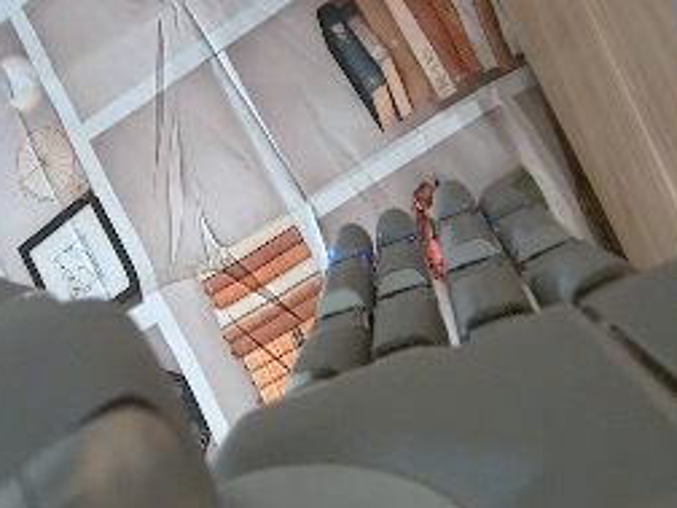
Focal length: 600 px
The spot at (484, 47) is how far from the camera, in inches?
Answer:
20.0 in
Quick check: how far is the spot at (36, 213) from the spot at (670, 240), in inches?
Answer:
21.0 in
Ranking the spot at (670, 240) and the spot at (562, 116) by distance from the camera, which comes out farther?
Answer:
the spot at (562, 116)
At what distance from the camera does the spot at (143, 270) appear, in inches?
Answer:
21.5 in
